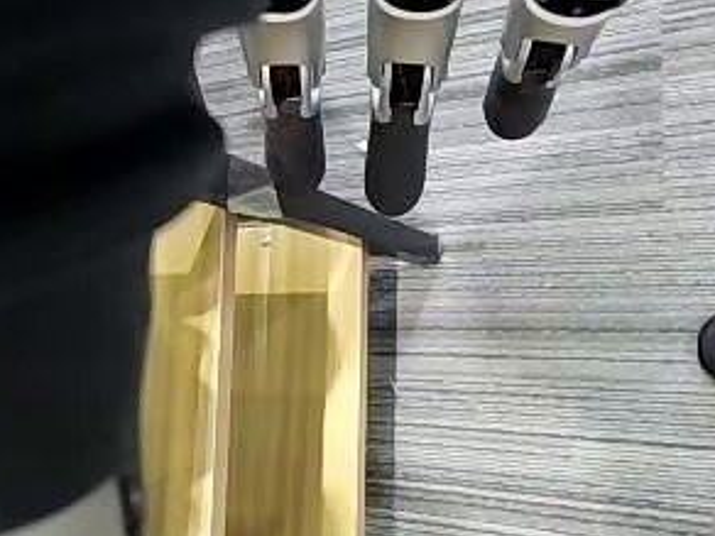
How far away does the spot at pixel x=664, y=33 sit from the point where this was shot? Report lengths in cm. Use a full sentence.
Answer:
The camera sees the spot at pixel x=664, y=33 at a depth of 54.6 cm.
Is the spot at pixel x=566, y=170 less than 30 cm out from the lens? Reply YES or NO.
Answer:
NO
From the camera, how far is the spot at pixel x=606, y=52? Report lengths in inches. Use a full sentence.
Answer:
The z-distance from the camera to the spot at pixel x=606, y=52 is 22.2 in.
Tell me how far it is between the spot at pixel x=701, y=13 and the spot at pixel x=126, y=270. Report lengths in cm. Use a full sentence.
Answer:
Between the spot at pixel x=701, y=13 and the spot at pixel x=126, y=270, the distance is 58.1 cm.
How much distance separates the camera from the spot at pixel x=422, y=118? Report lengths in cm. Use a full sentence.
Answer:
Seen from the camera, the spot at pixel x=422, y=118 lies at a depth of 17.1 cm.
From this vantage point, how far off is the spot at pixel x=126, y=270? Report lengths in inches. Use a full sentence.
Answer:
The distance from the camera to the spot at pixel x=126, y=270 is 2.2 in.
